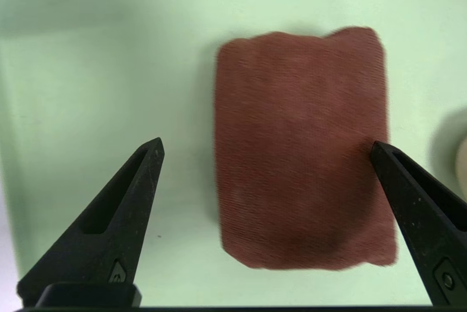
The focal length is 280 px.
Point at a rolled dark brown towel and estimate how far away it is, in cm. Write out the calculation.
Pixel: (301, 147)
Edge pixels: (294, 35), (309, 268)
Apparent size = √((309 − 294)² + (268 − 35)²) = 233 px
Physical size ≈ 11.3 cm
Depth = focal length × physical size / apparent size = 280 × 11.3 / 233 = 13.6 cm
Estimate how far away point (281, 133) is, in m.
0.129
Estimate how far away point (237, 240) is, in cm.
14.3
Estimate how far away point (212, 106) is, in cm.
18.1
